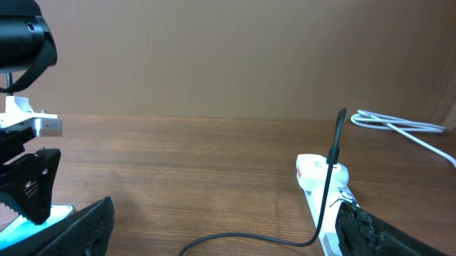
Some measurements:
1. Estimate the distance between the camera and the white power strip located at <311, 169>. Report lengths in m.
0.34 m.
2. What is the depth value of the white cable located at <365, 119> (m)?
0.61 m.
